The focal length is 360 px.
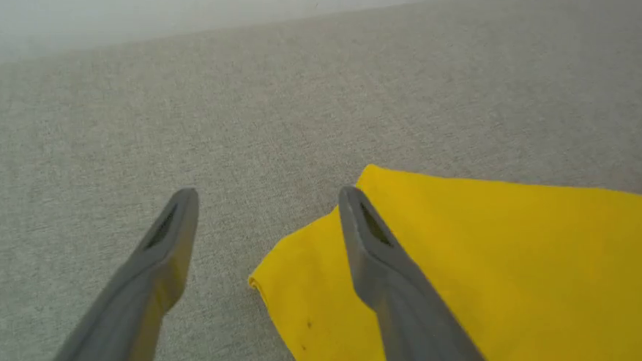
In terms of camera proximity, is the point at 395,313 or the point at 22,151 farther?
the point at 22,151

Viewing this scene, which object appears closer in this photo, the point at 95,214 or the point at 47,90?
the point at 95,214

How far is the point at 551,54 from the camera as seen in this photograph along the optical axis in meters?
0.32

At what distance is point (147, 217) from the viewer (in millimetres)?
169

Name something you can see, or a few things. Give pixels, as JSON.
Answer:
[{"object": "garment", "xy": [550, 280]}]

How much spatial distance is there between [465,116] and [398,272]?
0.20m

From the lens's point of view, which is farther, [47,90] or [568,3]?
[568,3]

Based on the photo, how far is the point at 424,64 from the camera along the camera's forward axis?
281 millimetres

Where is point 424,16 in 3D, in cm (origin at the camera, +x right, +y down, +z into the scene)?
(9.3, -14.8, 32.8)

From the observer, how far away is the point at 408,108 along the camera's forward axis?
9.73 inches

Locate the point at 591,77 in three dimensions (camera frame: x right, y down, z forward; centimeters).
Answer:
(22.3, -8.6, 31.0)

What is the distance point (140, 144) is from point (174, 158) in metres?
0.02

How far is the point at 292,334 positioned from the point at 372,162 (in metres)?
0.11

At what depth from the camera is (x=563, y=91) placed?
289 mm

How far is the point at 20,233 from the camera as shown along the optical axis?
0.510 feet

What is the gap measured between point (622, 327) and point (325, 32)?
0.851 feet

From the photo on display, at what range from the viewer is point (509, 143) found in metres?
0.24

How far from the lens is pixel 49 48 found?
0.35 m
